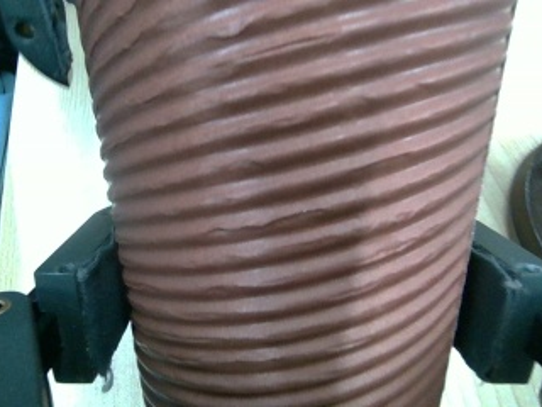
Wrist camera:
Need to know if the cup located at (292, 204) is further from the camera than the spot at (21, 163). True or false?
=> False
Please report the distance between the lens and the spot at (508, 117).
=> About 203 millimeters
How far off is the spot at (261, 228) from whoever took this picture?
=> About 51 millimeters
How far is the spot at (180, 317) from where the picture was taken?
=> About 59 millimeters
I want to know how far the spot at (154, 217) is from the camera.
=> About 56 millimeters
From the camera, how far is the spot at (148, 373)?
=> About 69 millimeters
